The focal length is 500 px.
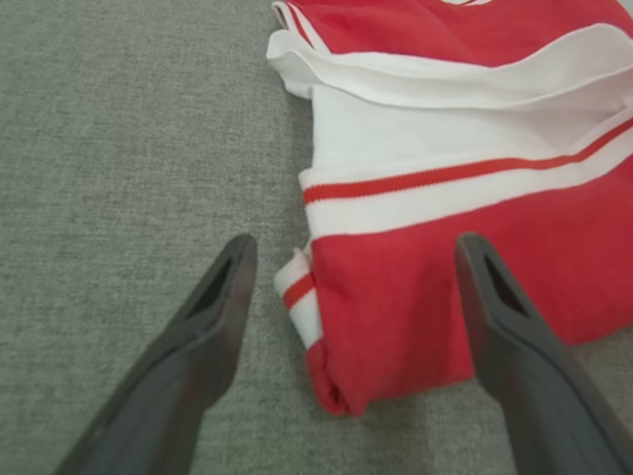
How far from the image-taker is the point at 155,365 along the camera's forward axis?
2.96 inches

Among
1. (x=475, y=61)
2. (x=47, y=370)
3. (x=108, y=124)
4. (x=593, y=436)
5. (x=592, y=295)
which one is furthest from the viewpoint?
(x=475, y=61)

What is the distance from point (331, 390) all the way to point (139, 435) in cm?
5.2

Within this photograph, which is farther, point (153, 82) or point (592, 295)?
point (153, 82)

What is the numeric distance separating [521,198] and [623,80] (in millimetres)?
78

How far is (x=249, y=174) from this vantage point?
0.15 m

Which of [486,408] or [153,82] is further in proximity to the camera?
[153,82]

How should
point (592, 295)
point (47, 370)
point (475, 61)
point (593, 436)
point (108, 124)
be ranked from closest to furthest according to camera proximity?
1. point (593, 436)
2. point (47, 370)
3. point (592, 295)
4. point (108, 124)
5. point (475, 61)

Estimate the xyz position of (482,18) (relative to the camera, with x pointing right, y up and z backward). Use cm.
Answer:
(8.6, 11.4, -24.9)

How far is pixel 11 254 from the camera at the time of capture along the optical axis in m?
0.12

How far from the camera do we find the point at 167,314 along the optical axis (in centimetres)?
12.1

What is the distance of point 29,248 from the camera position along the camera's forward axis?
12.6cm

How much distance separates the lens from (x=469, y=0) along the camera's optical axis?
0.873 feet

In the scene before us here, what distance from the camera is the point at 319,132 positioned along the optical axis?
15.3 centimetres

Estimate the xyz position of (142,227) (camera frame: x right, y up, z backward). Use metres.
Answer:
(-0.046, 0.003, -0.135)

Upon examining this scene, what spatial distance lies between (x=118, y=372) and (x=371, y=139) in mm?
97

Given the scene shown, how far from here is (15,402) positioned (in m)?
0.10

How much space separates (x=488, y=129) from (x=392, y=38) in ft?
0.21

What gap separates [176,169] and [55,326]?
0.06m

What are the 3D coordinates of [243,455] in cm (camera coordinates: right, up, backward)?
(-1.5, -4.6, -10.5)

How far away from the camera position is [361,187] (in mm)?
131

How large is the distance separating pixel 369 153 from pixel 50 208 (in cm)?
9.0

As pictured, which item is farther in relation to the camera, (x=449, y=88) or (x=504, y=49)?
(x=504, y=49)
